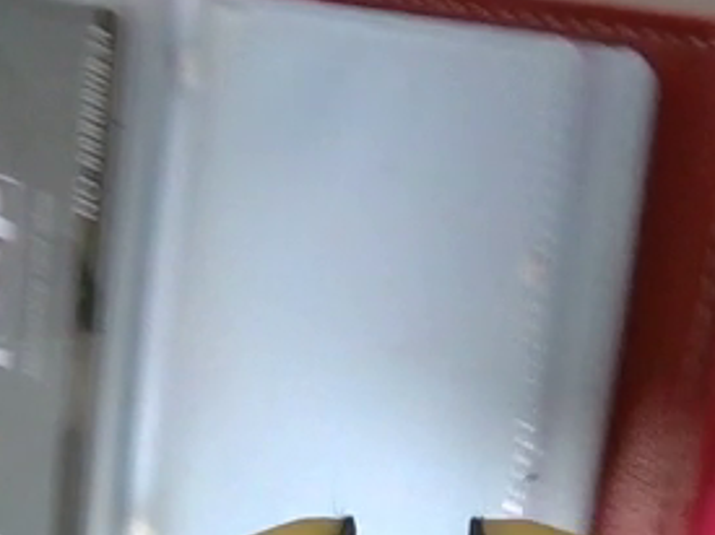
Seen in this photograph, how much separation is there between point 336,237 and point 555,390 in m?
0.03

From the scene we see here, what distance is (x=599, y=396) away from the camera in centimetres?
11.8

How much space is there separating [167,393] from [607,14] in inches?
3.18

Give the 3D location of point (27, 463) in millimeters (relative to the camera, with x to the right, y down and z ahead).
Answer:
(-52, 31, 167)

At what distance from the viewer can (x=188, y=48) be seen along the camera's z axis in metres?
0.14

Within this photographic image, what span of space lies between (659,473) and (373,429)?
0.04 metres

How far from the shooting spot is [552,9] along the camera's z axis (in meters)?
0.12

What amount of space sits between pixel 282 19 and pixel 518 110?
0.116 ft

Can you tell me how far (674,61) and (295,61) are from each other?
0.05 metres

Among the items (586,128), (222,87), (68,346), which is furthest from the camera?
(68,346)

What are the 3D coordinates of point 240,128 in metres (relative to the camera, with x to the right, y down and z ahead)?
(-0.015, -0.018, 0.134)

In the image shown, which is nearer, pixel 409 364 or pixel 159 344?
pixel 409 364

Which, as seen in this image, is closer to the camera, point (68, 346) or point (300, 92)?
point (300, 92)

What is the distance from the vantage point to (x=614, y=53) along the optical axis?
10.9 centimetres

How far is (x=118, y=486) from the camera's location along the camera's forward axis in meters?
0.16

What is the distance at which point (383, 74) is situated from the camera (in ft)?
0.40

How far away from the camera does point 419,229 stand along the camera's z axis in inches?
4.81

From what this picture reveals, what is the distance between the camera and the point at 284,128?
13.1cm

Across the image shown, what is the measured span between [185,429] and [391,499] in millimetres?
34

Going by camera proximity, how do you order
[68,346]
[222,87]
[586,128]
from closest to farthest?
[586,128], [222,87], [68,346]

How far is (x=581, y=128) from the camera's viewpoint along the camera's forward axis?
112 mm

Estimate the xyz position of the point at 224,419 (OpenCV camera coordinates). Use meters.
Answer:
(-0.018, 0.021, 0.144)
